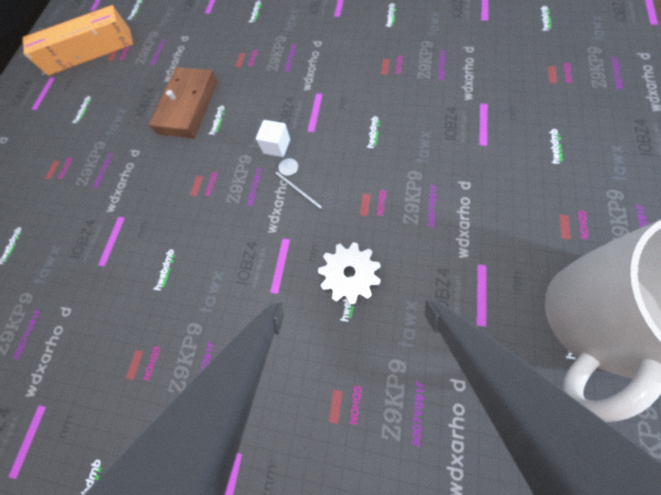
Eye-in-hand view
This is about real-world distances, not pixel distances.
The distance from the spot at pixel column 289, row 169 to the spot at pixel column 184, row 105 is 14 cm.
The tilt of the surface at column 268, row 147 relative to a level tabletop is 90°.
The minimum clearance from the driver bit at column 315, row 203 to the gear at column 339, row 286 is 4 cm.
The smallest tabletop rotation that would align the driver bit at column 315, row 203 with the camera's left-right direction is 42°.
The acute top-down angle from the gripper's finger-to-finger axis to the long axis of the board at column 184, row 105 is 78°.
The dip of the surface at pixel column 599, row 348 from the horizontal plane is 86°.
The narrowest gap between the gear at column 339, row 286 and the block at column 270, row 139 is 11 cm.
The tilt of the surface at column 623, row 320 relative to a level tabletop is 89°.
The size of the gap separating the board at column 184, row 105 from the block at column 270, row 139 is 8 cm.
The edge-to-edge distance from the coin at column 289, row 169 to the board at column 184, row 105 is 10 cm.
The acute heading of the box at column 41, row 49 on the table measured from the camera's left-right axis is 22°.
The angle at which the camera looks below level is 71°.
